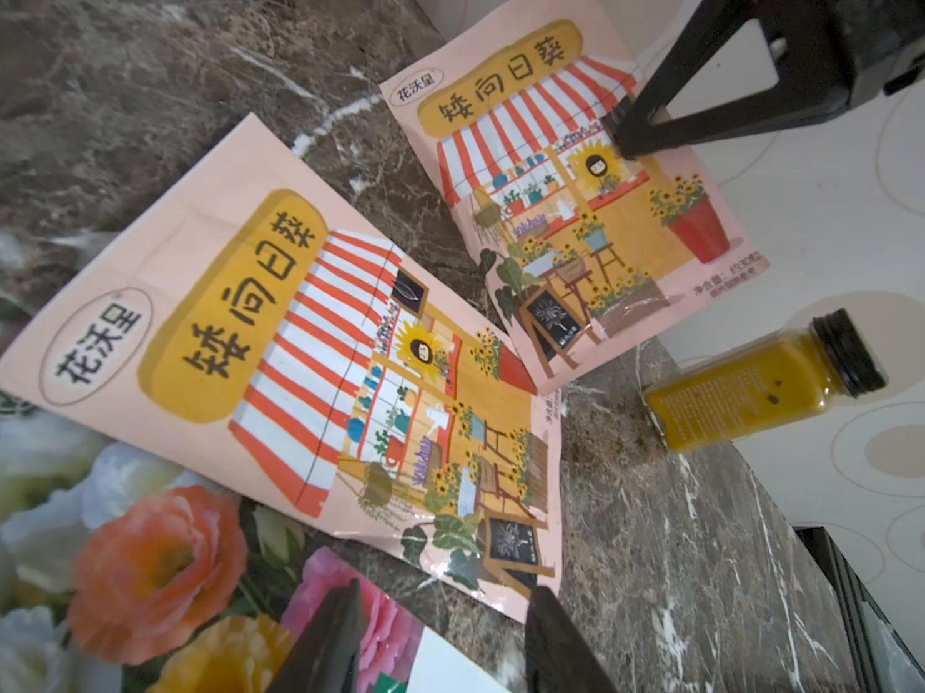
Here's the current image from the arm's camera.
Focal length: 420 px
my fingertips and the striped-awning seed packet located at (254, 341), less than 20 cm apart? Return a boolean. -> true
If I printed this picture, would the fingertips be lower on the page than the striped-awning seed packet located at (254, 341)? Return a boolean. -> true
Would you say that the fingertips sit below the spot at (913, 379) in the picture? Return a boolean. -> true
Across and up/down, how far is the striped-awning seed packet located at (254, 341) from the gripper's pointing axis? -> left 5.4 cm, up 4.0 cm
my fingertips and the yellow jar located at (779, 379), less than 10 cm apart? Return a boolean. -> false
